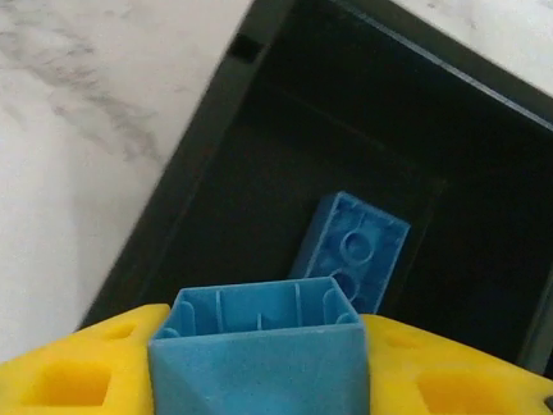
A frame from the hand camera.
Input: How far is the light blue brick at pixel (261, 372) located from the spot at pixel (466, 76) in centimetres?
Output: Approx. 11.0cm
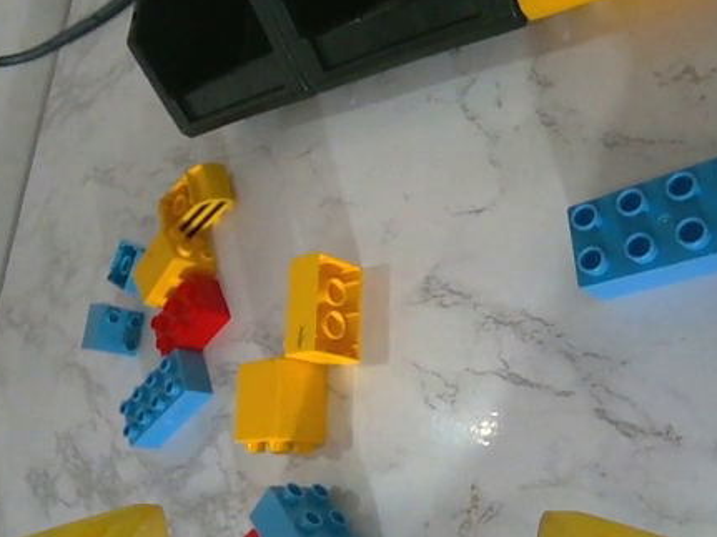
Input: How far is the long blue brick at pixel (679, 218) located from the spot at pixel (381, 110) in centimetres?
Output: Approx. 17.6cm
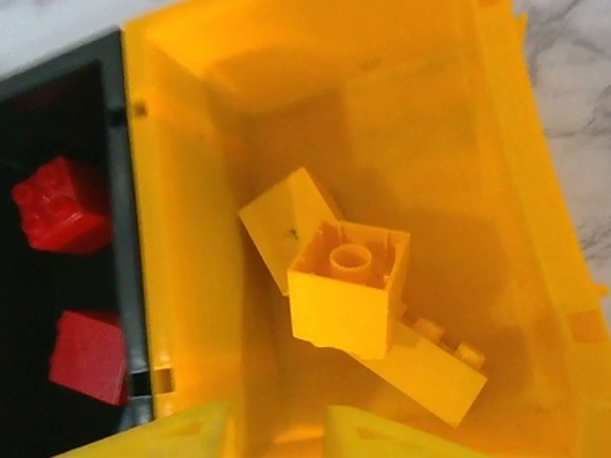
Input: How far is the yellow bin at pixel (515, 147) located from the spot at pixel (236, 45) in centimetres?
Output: Approx. 10.5cm
